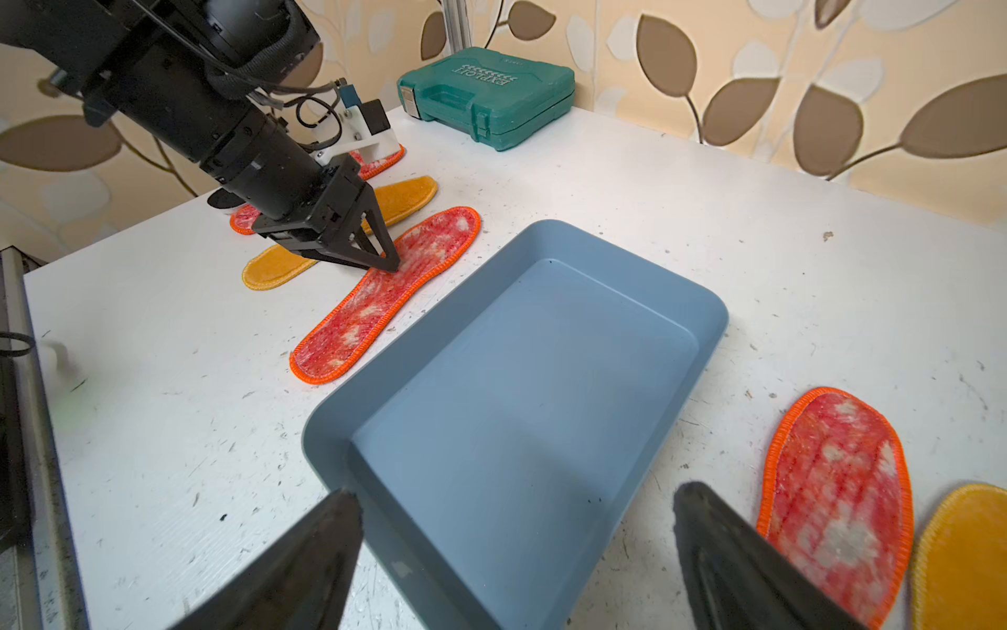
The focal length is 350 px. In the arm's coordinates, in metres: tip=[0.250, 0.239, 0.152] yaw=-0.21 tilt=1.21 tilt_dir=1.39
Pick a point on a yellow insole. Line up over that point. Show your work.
Yellow insole: at (278, 265)
Where the gripper would land: (528, 587)
Offset right in the image: about -0.273 m
Offset up in the image: about 0.269 m
Image right, in the arm's axes = (cos(yaw), sin(yaw)) = (cos(-0.21), sin(-0.21)) = (0.978, -0.208)
Image up, in the arm's axes = (-sin(yaw), cos(yaw)) = (0.208, 0.978)
Move = offset right * image right + offset up * image up = -0.273 * (0.978, -0.208) + 0.269 * (0.208, 0.978) = (-0.211, 0.320) m
New position = tip + move = (0.250, 0.239) + (-0.211, 0.320) = (0.039, 0.559) m
Distance to move = sqrt((-0.211)^2 + 0.320^2) = 0.383 m
Lined up to begin with (within 0.02 m)? 0.383 >= 0.02, so no
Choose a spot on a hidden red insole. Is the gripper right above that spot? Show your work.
Hidden red insole: at (431, 245)
Where the gripper would land: (528, 587)
Offset right in the image: about -0.101 m
Offset up in the image: about 0.286 m
Image right, in the arm's axes = (cos(yaw), sin(yaw)) = (cos(-0.21), sin(-0.21)) = (0.978, -0.208)
Image up, in the arm's axes = (-sin(yaw), cos(yaw)) = (0.208, 0.978)
Move = offset right * image right + offset up * image up = -0.101 * (0.978, -0.208) + 0.286 * (0.208, 0.978) = (-0.039, 0.301) m
New position = tip + move = (0.250, 0.239) + (-0.039, 0.301) = (0.211, 0.540) m
Distance to move = sqrt((-0.039)^2 + 0.301^2) = 0.304 m
Lined up (within 0.02 m)? 0.304 >= 0.02, so no
